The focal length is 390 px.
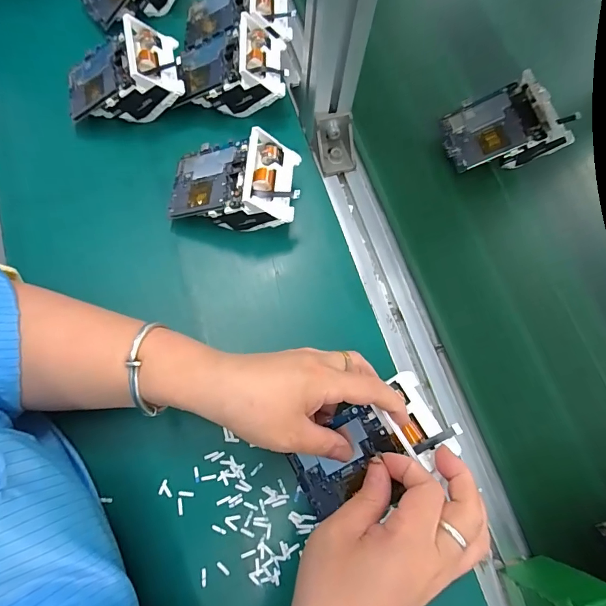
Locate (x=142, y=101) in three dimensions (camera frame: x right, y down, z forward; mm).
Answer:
(-153, -192, 373)

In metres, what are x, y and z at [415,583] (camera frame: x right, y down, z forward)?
(0.059, 0.146, 0.205)

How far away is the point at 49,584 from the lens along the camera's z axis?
18.0 cm

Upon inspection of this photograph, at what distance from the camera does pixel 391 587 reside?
0.20 m

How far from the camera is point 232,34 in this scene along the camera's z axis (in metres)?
0.38

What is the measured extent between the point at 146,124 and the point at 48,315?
0.800 ft

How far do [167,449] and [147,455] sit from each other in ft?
0.05

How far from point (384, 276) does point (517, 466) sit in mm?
213

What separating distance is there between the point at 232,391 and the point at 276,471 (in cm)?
10.9

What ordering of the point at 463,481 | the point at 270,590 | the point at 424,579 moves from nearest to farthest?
the point at 424,579
the point at 463,481
the point at 270,590

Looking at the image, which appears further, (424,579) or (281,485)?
(281,485)

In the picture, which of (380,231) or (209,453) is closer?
(209,453)

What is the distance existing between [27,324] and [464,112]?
1.404 feet

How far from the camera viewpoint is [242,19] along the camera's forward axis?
1.235ft

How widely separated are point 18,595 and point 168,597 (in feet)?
0.48

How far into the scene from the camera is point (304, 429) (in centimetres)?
25.2

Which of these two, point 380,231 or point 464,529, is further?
point 380,231

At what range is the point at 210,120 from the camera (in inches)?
16.04

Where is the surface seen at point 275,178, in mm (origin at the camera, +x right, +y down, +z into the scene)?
(-24, -109, 343)

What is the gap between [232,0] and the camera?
401 millimetres

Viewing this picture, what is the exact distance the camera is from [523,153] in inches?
15.04

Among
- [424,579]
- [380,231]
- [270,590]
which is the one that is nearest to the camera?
[424,579]

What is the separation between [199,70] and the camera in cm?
39.1
